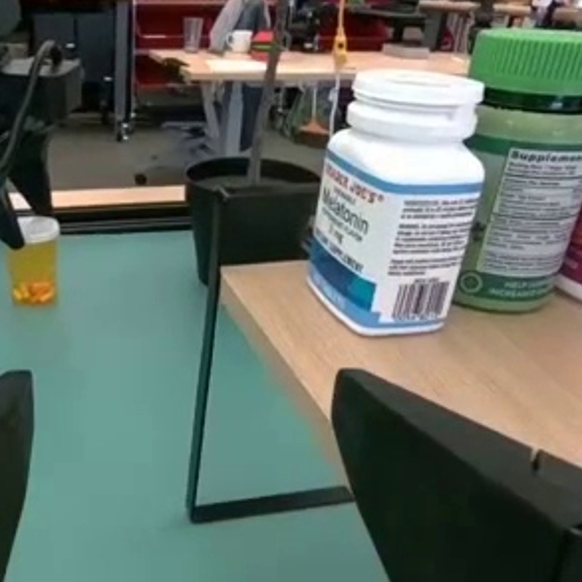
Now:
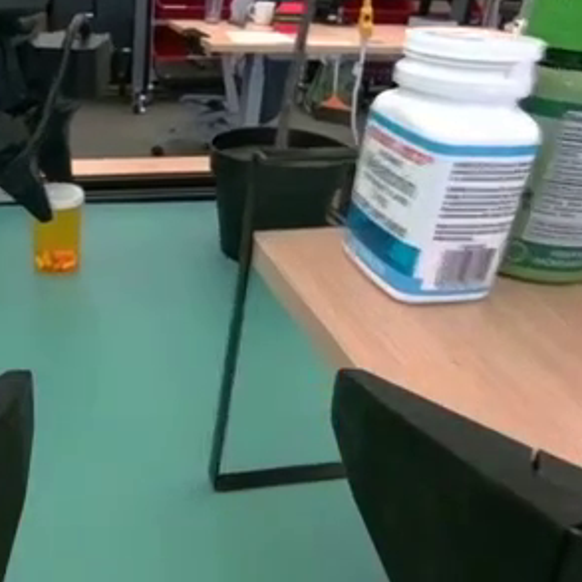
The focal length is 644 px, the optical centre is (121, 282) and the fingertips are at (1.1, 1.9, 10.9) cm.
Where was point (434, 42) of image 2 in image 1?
[382, 86]
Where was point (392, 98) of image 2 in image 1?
[344, 138]
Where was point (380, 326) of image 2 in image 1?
[339, 358]
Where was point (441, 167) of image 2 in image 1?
[392, 205]
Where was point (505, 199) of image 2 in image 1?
[454, 234]
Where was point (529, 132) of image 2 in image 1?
[473, 170]
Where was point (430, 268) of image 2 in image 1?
[387, 302]
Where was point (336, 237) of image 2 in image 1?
[299, 270]
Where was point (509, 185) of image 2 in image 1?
[457, 221]
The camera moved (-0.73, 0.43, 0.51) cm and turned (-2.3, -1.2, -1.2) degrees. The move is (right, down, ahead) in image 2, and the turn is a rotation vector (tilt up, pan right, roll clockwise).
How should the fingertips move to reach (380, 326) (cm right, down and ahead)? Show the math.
Match in image 1: (339, 358)
Lens distortion: small
Corrected for the turn = (339, 358) rotated by (2.3, 1.2, 1.2) degrees = (352, 337)
Disparity in x = 352 - 380 = -28 px
Pixels from centre = 352 - 121 = 231 px
Depth = (focal length * move right - pixels from centre * move ahead) / disparity = (644 * (-0.73) - 231 * 0.51) / (-28) = (-470.12 - 117.81) / (-28) = -587.93 / (-28) = 21.0 cm
Right of the camera = (x - centre x) * depth / focal length = (380 - 121) * 21.0 / 644 = 8.4 cm
Down from the camera = (y - centre y) * depth / focal length = (326 - 282) * 21.0 / 644 = 1.4 cm
From the fingertips = (right, down, depth) - fingertips = (8.4, 1.4, 21.0) - (1.1, 1.9, 10.9) = (7.3, -0.5, 10.1) cm
Is that point where the fingertips would close? no
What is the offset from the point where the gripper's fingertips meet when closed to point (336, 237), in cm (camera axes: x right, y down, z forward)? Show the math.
Match in image 1: (299, 270)
Lens distortion: small
Corrected for the turn = (299, 270) rotated by (2.3, 1.2, 1.2) degrees = (314, 248)
Disparity in x = 314 - 336 = -22 px
Pixels from centre = 314 - 121 = 193 px
Depth = (focal length * move right - pixels from centre * move ahead) / disparity = (644 * (-0.73) - 193 * 0.51) / (-22) = (-470.12 - 98.43) / (-22) = -568.55 / (-22) = 25.8 cm
Right of the camera = (x - centre x) * depth / focal length = (336 - 121) * 25.8 / 644 = 8.6 cm
Down from the camera = (y - centre y) * depth / focal length = (237 - 282) * 25.8 / 644 = -1.8 cm
From the fingertips = (right, down, depth) - fingertips = (8.6, -1.8, 25.8) - (1.1, 1.9, 10.9) = (7.5, -3.7, 14.9) cm
Is that point where the fingertips would close? no
